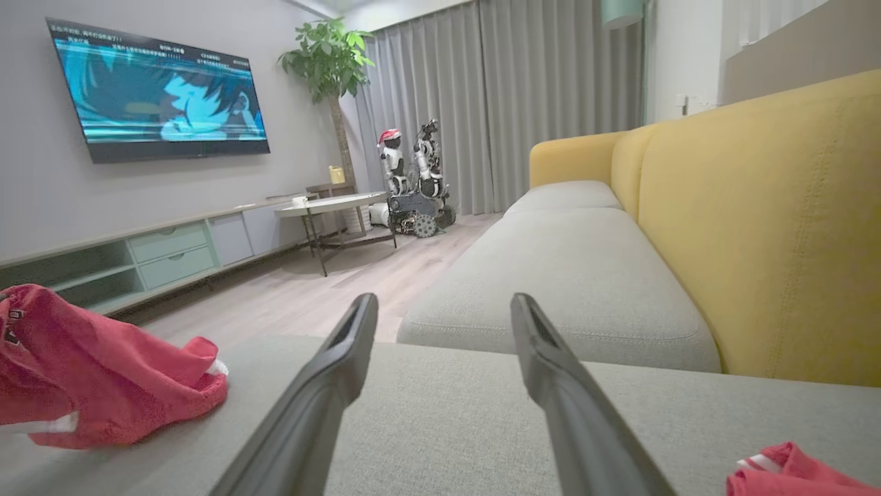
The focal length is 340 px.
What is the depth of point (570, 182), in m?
2.48
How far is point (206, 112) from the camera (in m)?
2.26
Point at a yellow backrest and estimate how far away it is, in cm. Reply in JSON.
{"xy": [757, 227], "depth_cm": 44.5}
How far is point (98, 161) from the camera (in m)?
1.74
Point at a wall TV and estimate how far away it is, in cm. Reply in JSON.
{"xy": [158, 89], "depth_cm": 197.7}
